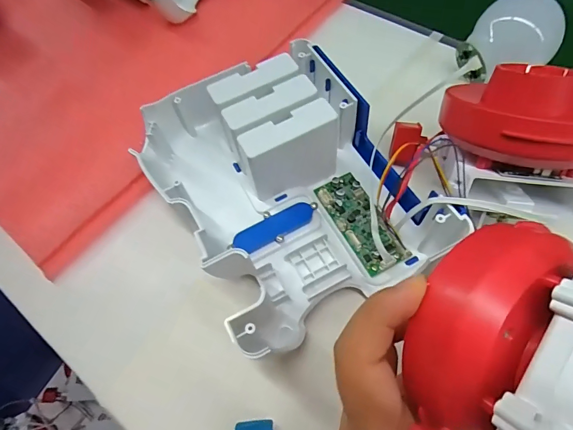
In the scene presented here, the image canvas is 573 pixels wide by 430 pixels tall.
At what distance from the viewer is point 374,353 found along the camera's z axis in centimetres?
12.7

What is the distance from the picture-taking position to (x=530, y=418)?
0.103 m

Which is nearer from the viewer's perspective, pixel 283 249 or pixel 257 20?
pixel 283 249

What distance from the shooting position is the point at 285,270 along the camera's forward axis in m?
0.220

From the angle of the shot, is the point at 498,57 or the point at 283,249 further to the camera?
the point at 498,57

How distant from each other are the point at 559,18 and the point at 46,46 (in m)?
0.427

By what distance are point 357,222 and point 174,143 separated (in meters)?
0.144

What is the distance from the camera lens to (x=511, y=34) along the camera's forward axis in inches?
10.84

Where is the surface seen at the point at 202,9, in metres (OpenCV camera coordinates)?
(-0.080, -0.197, 0.355)

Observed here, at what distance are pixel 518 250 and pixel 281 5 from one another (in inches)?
12.63

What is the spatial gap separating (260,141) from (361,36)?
19.2 centimetres

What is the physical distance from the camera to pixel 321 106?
8.61 inches

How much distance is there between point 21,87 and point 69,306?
0.669 ft

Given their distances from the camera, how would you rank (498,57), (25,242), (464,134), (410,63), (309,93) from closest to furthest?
1. (464,134)
2. (309,93)
3. (25,242)
4. (498,57)
5. (410,63)

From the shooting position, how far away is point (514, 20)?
0.272 metres

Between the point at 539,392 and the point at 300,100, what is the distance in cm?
17.9

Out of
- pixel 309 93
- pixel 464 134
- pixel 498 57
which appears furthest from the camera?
pixel 498 57

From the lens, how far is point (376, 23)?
346 millimetres

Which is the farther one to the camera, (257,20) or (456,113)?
(257,20)

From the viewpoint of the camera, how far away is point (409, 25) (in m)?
0.346

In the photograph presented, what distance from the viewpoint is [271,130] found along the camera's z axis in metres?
0.214

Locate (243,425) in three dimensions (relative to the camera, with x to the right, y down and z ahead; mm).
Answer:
(-21, 104, 183)

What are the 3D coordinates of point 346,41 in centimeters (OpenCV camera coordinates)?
(5.4, -15.5, 33.1)
